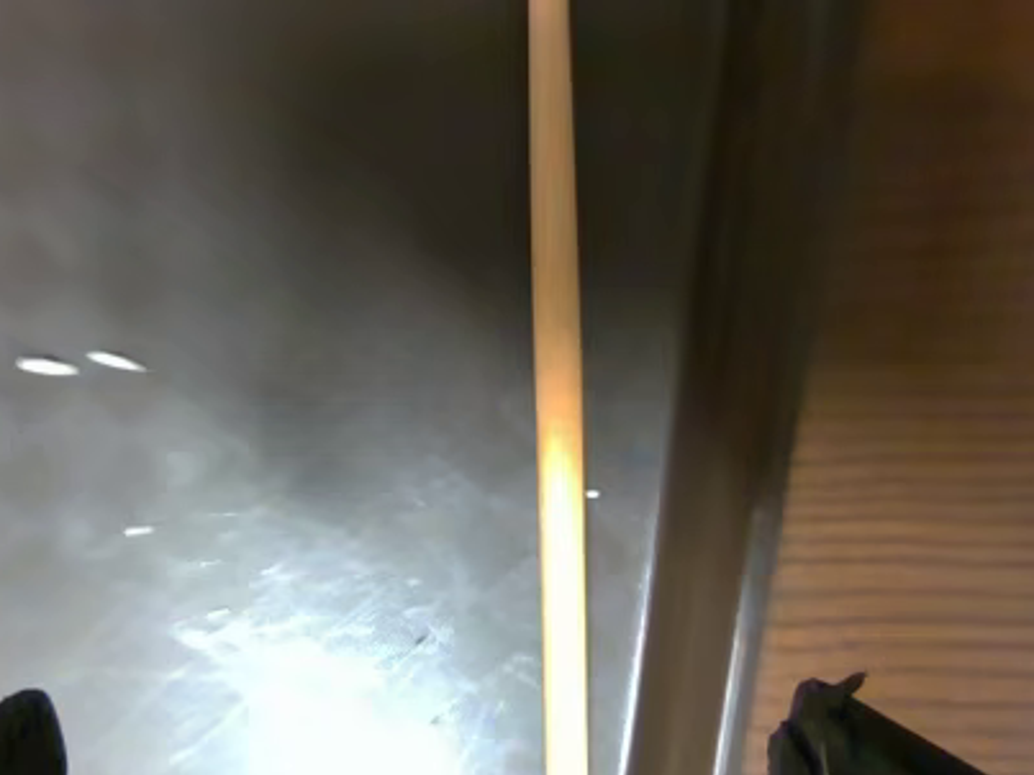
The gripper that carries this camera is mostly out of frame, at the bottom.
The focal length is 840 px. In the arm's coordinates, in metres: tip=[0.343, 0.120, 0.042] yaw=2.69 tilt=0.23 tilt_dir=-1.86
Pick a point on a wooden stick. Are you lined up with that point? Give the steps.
Wooden stick: at (558, 375)
Where the gripper would land: (417, 602)
Gap right in the picture ~ 0.023 m
Gap up in the picture ~ 0.040 m
Picture right, in the arm's axes = (cos(yaw), sin(yaw)) = (cos(2.69), sin(2.69)) = (-0.900, 0.436)
Picture up, in the arm's axes = (-sin(yaw), cos(yaw)) = (-0.436, -0.900)
Move = gap right * picture right + gap up * picture up = 0.023 * (-0.900, 0.436) + 0.040 * (-0.436, -0.900) = (-0.038, -0.026) m
New position = tip + move = (0.343, 0.120) + (-0.038, -0.026) = (0.305, 0.094) m
Length of the move = sqrt((-0.038)**2 + (-0.026)**2) = 0.046 m
Lined up (within 0.02 m)? 0.046 >= 0.02, so no
